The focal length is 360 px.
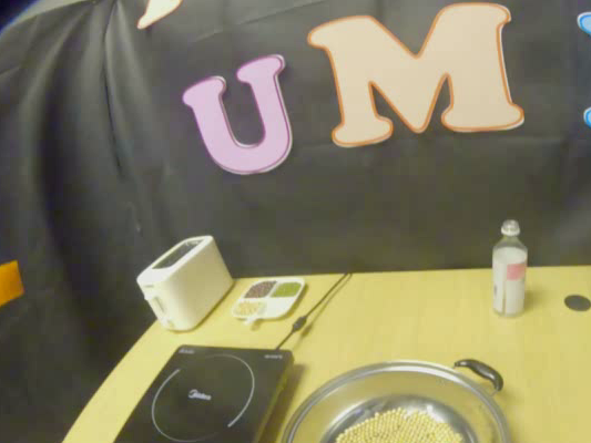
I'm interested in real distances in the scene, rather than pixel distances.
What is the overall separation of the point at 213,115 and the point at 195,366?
597 mm

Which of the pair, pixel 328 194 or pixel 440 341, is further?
pixel 328 194

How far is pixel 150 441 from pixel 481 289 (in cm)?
69.2

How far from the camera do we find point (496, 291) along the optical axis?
52.2 cm

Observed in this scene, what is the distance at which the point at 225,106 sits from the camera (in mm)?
774

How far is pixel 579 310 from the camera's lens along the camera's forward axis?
18.20 inches

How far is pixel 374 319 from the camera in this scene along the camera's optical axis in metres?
0.64

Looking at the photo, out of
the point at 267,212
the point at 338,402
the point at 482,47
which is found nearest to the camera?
the point at 338,402

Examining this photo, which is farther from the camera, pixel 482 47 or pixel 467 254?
pixel 467 254

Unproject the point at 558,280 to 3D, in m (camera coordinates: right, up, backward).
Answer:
(0.526, -0.118, -0.566)

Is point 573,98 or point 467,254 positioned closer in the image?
point 573,98

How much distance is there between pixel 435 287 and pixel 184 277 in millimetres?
555

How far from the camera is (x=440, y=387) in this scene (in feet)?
1.26

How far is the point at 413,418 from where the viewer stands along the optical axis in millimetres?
381

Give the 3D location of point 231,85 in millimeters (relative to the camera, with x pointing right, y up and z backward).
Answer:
(-169, 349, -750)

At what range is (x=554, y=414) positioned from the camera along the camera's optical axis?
0.30 meters

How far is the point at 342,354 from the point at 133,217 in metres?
0.81

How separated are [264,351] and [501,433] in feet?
1.32

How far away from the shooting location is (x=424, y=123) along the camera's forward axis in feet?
2.02

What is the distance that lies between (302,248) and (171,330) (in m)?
0.40

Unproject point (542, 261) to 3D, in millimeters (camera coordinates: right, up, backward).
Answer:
(515, -78, -613)

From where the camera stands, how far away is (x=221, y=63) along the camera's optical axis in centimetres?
74.1

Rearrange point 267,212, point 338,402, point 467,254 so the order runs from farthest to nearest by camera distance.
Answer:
point 267,212 > point 467,254 > point 338,402
